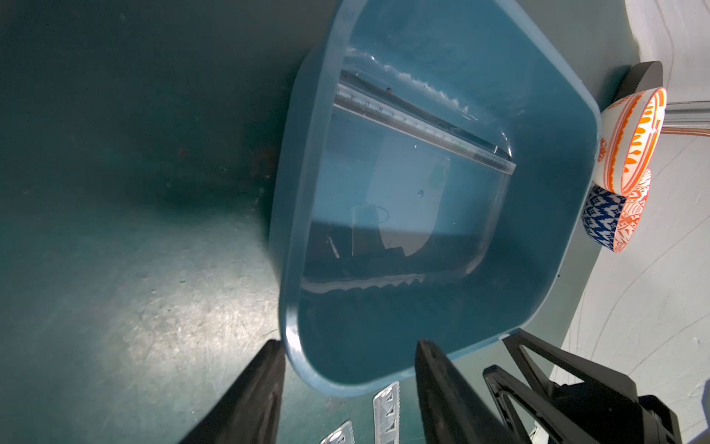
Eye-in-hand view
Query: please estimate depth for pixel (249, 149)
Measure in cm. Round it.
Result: 12 cm
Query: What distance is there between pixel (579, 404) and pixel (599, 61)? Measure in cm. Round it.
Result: 35 cm
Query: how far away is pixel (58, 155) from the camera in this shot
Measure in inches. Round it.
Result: 4 in
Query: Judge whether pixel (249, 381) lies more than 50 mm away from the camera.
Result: yes
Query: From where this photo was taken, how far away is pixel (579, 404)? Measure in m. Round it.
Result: 0.17 m
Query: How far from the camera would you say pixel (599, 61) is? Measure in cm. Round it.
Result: 30 cm
